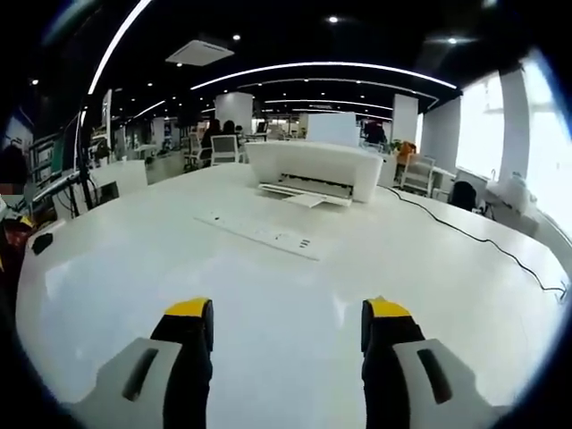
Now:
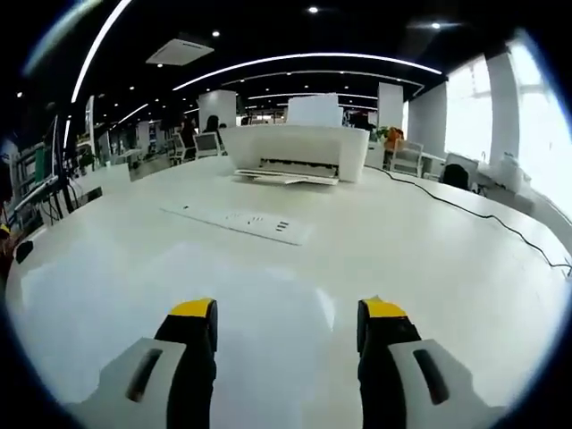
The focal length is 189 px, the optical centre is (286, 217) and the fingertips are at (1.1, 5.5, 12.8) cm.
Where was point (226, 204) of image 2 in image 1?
[247, 216]
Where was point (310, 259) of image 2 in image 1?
[326, 273]
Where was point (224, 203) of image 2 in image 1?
[245, 215]
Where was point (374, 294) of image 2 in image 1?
[379, 295]
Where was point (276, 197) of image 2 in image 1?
[295, 213]
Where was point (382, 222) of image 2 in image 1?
[388, 244]
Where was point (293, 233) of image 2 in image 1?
[312, 249]
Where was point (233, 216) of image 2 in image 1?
[255, 229]
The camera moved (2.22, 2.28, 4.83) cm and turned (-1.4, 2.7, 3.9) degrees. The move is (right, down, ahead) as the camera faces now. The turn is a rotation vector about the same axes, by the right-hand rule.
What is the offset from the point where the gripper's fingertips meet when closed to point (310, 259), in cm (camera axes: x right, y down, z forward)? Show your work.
In image 1: (326, 273)
Lens distortion: too large to triangulate
Depth by eye: about 20.5 cm
Right of the camera: about 2.7 cm
Down from the camera: about 4.7 cm
Offset = (right, down, depth) - fingertips = (2.7, 4.7, 20.5) - (1.1, 5.5, 12.8) = (1.6, -0.8, 7.7) cm
Between the fingers? no
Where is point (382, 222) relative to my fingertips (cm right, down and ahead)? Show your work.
In image 1: (388, 244)
Lens distortion: too large to triangulate
Depth by eye: about 28.0 cm
Right of the camera: about 15.6 cm
Down from the camera: about 0.9 cm
Offset = (right, down, depth) - fingertips = (15.6, 0.9, 28.0) - (1.1, 5.5, 12.8) = (14.5, -4.6, 15.2) cm
Between the fingers? no
